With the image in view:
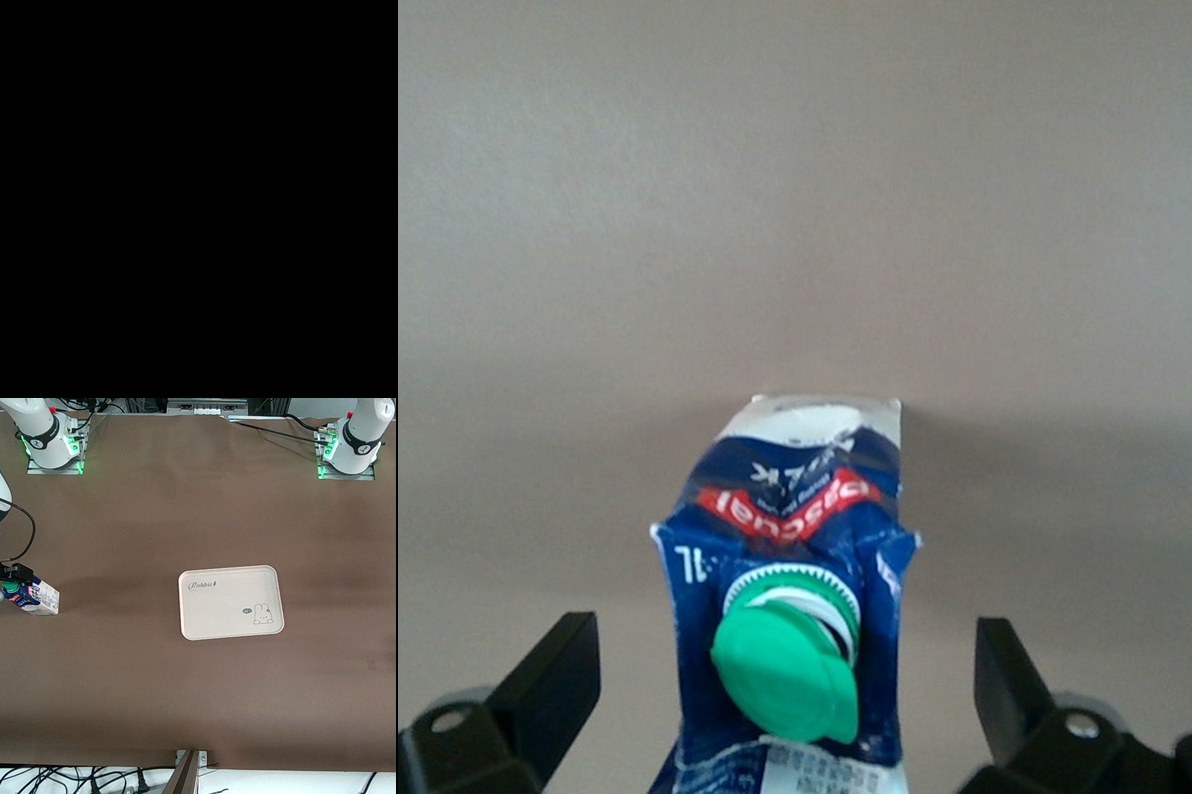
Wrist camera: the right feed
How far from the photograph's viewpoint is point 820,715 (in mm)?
136

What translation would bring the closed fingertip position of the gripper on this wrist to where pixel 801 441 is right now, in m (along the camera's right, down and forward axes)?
(0.002, -0.046, 0.045)

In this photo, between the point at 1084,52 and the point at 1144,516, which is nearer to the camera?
the point at 1084,52

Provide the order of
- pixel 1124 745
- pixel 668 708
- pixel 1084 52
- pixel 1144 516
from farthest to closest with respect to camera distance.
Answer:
pixel 668 708
pixel 1144 516
pixel 1084 52
pixel 1124 745

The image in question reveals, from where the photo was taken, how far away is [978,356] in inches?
12.17

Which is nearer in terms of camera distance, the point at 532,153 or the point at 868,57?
the point at 868,57

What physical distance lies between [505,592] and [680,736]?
25.3cm

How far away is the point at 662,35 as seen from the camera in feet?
0.990

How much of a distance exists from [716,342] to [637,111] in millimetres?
116

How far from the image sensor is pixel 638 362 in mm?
331

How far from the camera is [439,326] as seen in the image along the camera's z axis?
0.340 m

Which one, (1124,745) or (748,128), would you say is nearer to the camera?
(1124,745)

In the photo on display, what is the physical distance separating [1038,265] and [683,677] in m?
0.243

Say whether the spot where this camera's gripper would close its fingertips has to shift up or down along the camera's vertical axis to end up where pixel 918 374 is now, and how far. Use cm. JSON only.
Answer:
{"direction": "up", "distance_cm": 7.1}

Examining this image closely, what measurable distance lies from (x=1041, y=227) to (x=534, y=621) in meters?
0.339

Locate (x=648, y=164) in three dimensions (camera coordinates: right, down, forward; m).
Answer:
(-0.070, -0.112, 0.313)

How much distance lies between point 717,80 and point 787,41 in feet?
0.121

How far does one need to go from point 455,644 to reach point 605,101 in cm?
30.6

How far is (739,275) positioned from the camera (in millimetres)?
317

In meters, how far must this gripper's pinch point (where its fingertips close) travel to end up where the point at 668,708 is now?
0.242

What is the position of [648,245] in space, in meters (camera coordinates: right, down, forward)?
(-0.071, -0.074, 0.320)

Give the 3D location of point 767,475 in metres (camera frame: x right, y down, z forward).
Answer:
(-0.008, 0.022, 0.184)

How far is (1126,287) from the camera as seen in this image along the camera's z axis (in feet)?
0.967

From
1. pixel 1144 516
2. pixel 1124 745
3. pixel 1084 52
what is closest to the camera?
pixel 1124 745

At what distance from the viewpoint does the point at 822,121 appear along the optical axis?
0.983 feet

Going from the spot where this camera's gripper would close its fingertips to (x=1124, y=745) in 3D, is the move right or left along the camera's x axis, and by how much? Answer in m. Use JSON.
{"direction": "right", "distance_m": 0.054}

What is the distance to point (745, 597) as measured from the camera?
14.1cm
